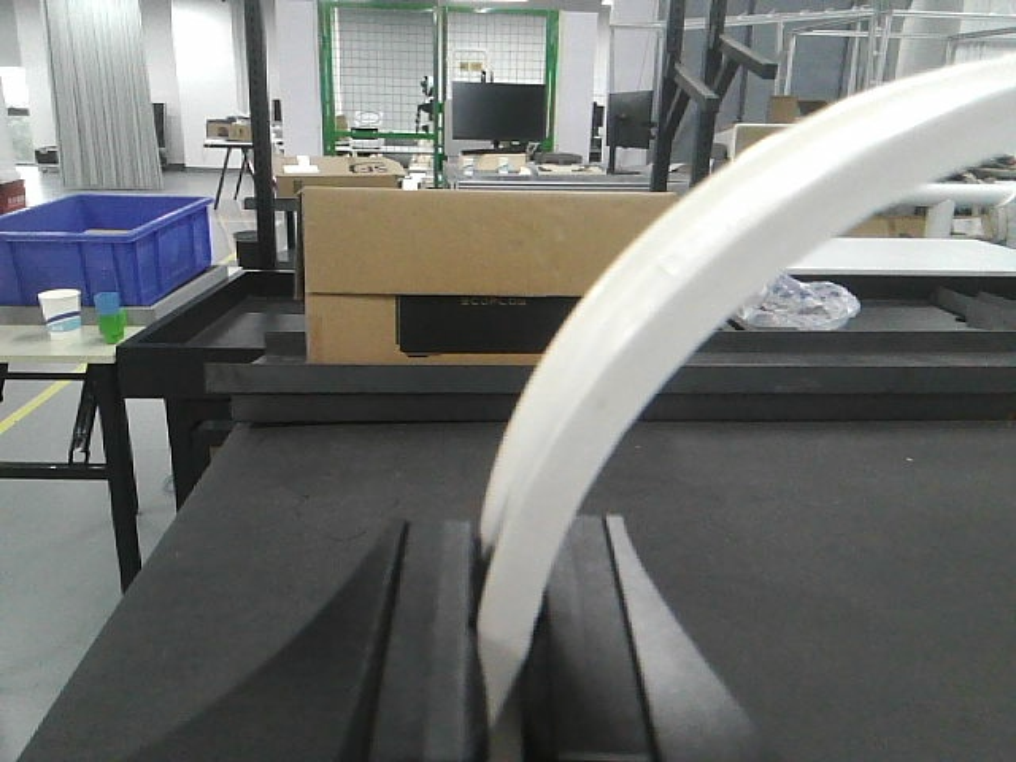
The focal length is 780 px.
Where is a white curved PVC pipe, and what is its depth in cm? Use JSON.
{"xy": [813, 181], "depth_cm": 8.0}
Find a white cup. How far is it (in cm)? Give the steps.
Location: (61, 302)
Edges: (59, 289), (59, 338)
Size in the image = 338 - 289 = 49 px
True size ~ 8.6 cm
Distance = focal length * true size / size in the image = 780 * 8.6 / 49 = 136.9 cm
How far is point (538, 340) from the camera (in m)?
0.993
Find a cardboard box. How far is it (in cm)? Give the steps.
Location: (438, 277)
Edges: (486, 363), (489, 193)
Size in the image = sqrt((489 - 486)**2 + (363 - 193)**2) = 170 px
True size ~ 21.2 cm
Distance = focal length * true size / size in the image = 780 * 21.2 / 170 = 97.3 cm
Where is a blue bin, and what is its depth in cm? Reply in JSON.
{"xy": [138, 246], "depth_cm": 147.3}
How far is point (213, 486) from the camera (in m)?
0.835
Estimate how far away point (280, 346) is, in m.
1.215
